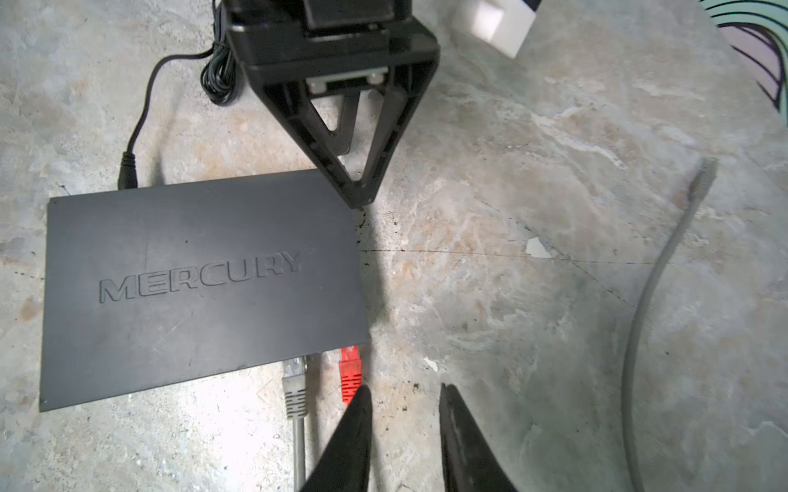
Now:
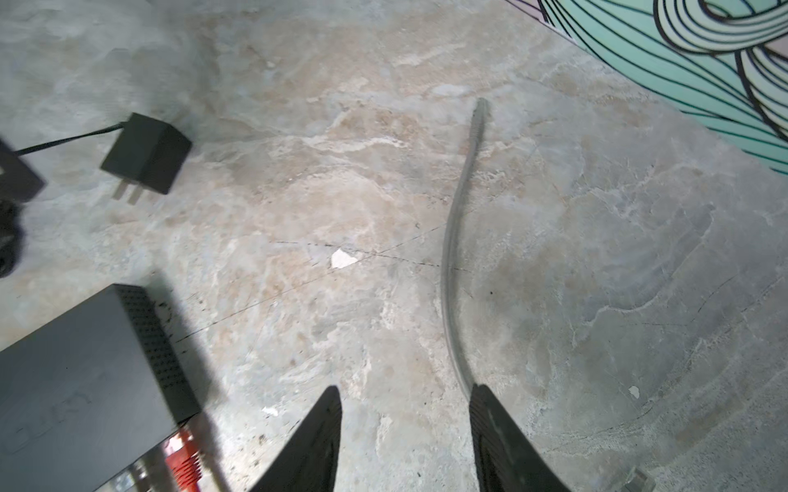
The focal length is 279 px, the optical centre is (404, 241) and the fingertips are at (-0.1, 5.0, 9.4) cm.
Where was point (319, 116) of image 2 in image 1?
[552, 99]
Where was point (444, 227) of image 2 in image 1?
[639, 266]
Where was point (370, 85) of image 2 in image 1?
[606, 94]
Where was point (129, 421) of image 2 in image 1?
[333, 309]
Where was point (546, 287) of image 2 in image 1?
[720, 374]
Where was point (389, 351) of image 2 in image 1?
[557, 362]
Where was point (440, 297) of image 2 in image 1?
[619, 332]
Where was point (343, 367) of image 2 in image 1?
[510, 355]
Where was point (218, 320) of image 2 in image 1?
[407, 249]
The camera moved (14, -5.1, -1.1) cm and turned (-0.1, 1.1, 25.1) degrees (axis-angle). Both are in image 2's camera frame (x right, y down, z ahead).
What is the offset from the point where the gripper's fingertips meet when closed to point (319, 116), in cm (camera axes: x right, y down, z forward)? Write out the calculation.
Same point in image 1: (552, 99)
Lens distortion: small
Corrected for the turn = (552, 99) rotated by (0.1, -1.1, -25.1) degrees = (472, 52)
Parallax in x = 472 - 319 = 153 px
Pixels from centre = 472 - 404 = 68 px
Depth = (focal length * move right - pixels from centre * move ahead) / parallax = (279 * 14 - 68 * (-1.1)) / 153 = (3906 - (-74.8)) / 153 = 3980.8 / 153 = 26.0 cm
Right of the camera ~ -8.0 cm
Down from the camera ~ -11.0 cm
From the fingertips = (right, down, depth) - fingertips = (-8.0, -11.0, 26.0) - (-0.1, 5.0, 9.4) = (-7.9, -16.0, 16.6) cm
Between the fingers? no
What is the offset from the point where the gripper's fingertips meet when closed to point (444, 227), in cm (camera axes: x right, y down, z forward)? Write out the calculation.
Same point in image 1: (639, 266)
Lens distortion: small
Corrected for the turn = (639, 266) rotated by (0.1, -1.1, -25.1) degrees = (619, 166)
Parallax in x = 619 - 444 = 175 px
Pixels from centre = 619 - 404 = 215 px
Depth = (focal length * move right - pixels from centre * move ahead) / parallax = (279 * 14 - 215 * (-1.1)) / 175 = (3906 - (-236.5)) / 175 = 4142.5 / 175 = 23.7 cm
Right of the camera = (x - centre x) * depth / focal length = (444 - 404) * 23.7 / 279 = 3.4 cm
Down from the camera = (y - centre y) * depth / focal length = (227 - 241) * 23.7 / 279 = -1.2 cm
From the fingertips = (right, down, depth) - fingertips = (3.4, -1.2, 23.7) - (-0.1, 5.0, 9.4) = (3.5, -6.2, 14.3) cm
Between the fingers? no
